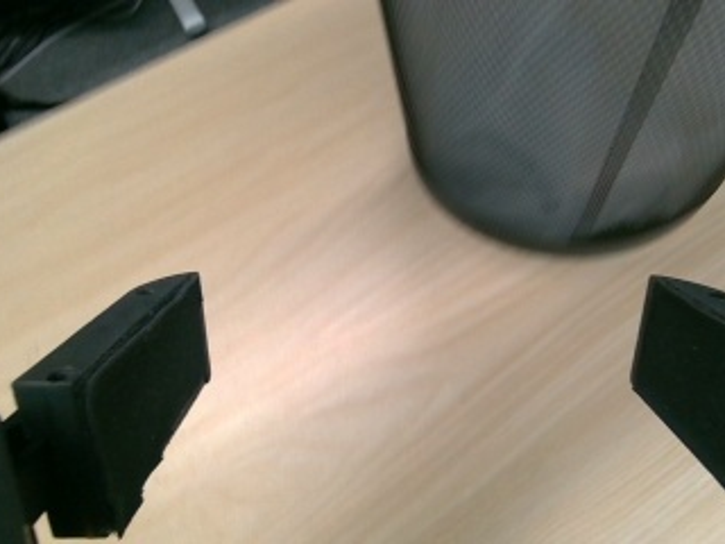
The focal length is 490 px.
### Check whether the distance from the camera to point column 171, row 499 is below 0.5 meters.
Yep

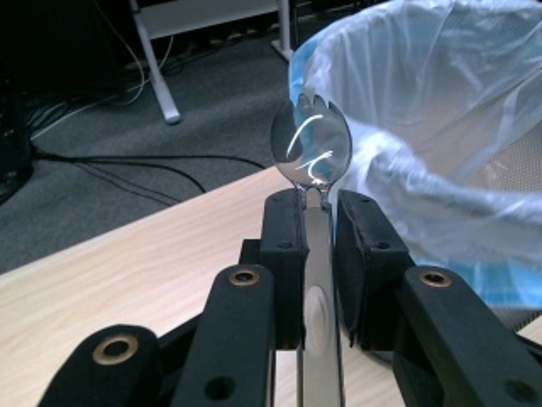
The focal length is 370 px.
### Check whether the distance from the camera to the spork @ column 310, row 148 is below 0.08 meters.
Nope

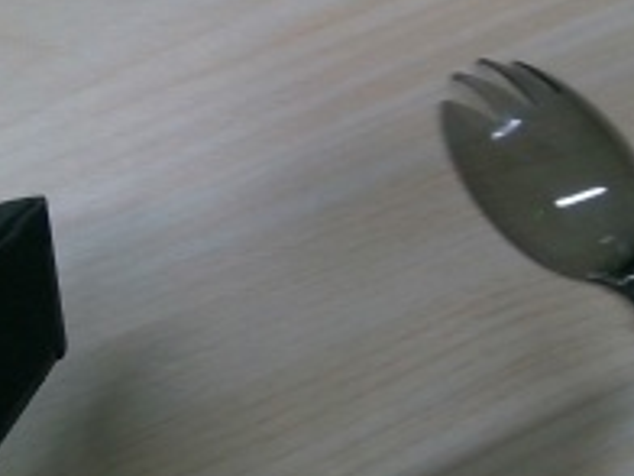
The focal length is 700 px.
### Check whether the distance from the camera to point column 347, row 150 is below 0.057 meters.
Nope

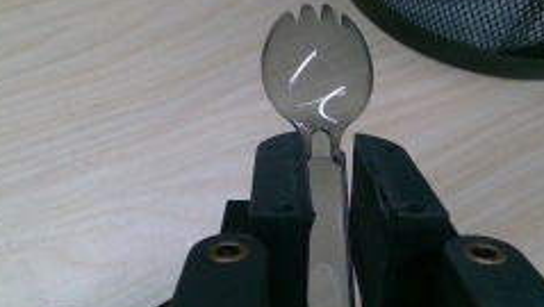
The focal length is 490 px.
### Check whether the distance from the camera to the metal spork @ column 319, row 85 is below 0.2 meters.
Yep

